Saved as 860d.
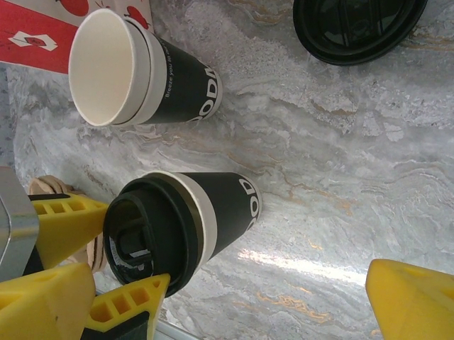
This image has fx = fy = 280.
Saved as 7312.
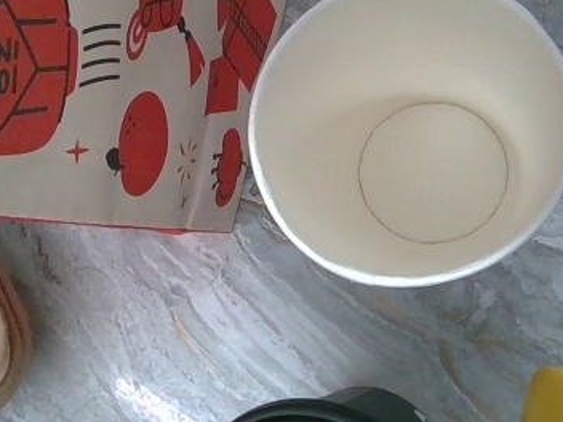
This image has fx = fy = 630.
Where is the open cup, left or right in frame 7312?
right
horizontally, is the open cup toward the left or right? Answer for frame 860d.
left
